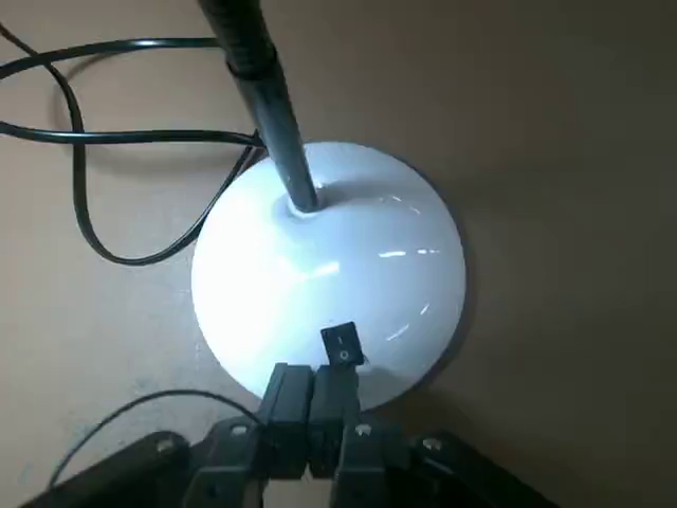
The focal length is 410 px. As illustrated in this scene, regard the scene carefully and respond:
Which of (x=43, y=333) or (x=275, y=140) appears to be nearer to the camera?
(x=275, y=140)

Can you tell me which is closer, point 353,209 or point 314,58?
point 353,209

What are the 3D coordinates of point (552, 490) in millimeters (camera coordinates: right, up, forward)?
(102, -112, 196)

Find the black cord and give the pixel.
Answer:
(79, 137)

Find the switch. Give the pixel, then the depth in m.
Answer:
[343, 344], 0.180 m

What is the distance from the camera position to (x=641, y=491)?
0.635 feet

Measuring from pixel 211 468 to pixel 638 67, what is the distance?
0.283 meters

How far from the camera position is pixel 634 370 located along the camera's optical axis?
20.2 centimetres

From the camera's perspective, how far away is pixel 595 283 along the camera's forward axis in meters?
0.210

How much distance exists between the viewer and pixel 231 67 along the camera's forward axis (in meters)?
0.087

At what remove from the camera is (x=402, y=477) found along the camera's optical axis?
0.097 metres

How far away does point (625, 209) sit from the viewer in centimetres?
21.5

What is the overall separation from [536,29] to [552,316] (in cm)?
16.4

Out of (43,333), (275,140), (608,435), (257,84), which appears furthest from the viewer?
(43,333)

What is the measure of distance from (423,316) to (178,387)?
0.430 ft

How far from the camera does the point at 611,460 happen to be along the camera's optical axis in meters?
0.196

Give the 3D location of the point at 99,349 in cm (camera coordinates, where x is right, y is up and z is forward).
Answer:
(-12.9, -4.9, 21.6)

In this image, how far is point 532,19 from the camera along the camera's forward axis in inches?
9.21

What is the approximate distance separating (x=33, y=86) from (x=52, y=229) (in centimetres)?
9.0
